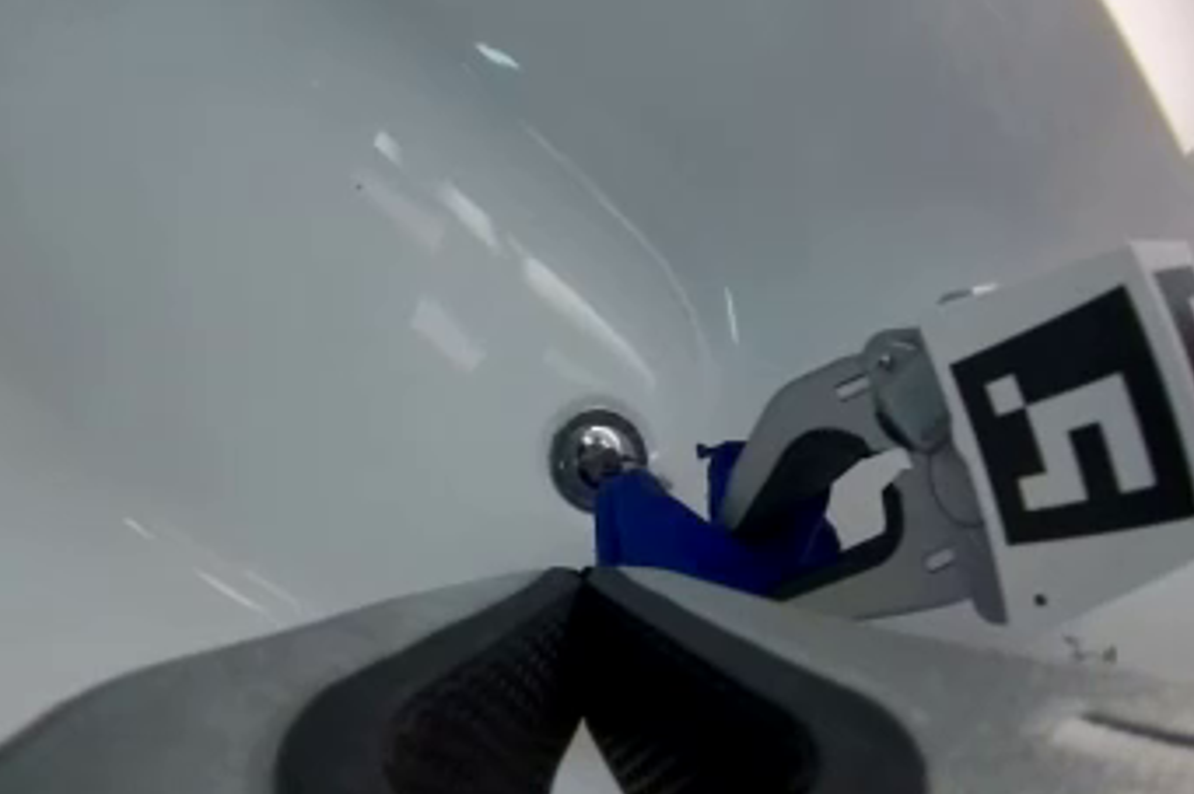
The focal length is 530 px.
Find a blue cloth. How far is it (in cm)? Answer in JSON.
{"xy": [642, 526], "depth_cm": 22.0}
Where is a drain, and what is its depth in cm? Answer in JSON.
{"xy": [597, 442], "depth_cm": 33.7}
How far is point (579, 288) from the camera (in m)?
0.35
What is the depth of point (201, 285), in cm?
27.0
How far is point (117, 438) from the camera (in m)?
0.23
